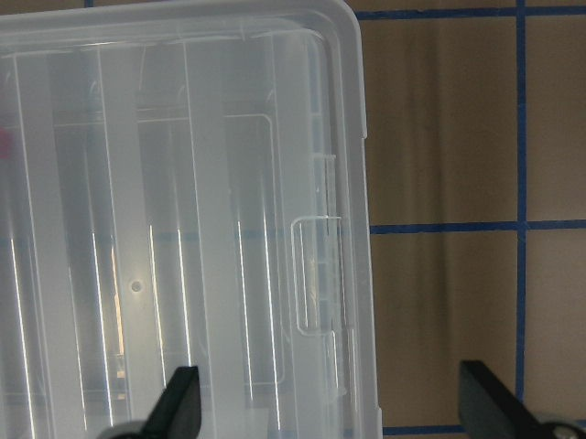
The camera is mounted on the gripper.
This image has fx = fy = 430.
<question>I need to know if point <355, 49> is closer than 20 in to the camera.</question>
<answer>Yes.</answer>
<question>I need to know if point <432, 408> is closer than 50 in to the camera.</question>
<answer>Yes.</answer>
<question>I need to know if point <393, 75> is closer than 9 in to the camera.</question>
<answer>No.</answer>
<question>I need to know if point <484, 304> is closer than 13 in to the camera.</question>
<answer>No.</answer>
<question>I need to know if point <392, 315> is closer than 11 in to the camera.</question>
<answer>No.</answer>
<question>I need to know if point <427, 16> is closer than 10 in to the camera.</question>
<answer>No.</answer>
